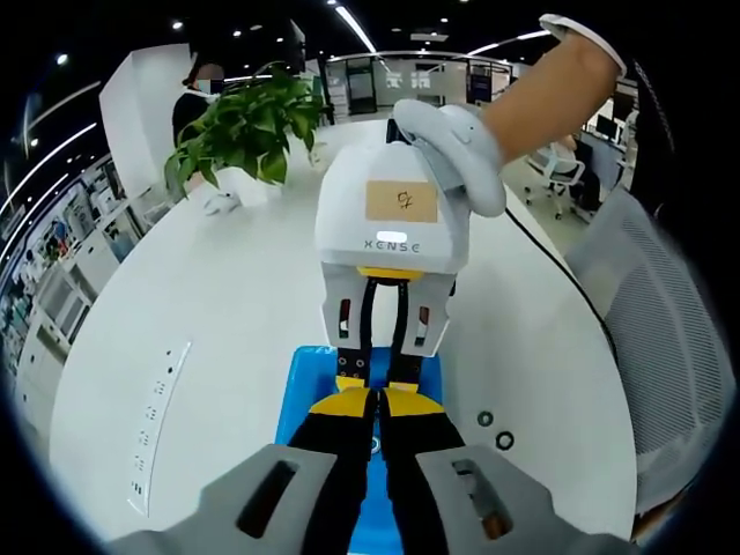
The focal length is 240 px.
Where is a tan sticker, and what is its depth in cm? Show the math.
Position in the image: (391, 201)
Opposite edges: (367, 200), (436, 202)
Size in pixels = √((436 − 367)² + (202 − 200)²) = 69 px
Actual size ≈ 2.6 cm
Depth = focal length × actual size ÷ size in pixels = 240 × 2.6 ÷ 69 = 9.0 cm
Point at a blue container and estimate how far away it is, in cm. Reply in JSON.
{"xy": [302, 382], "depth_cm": 19.2}
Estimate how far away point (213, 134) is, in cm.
35.3
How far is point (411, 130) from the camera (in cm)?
8.8
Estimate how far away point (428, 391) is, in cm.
17.0
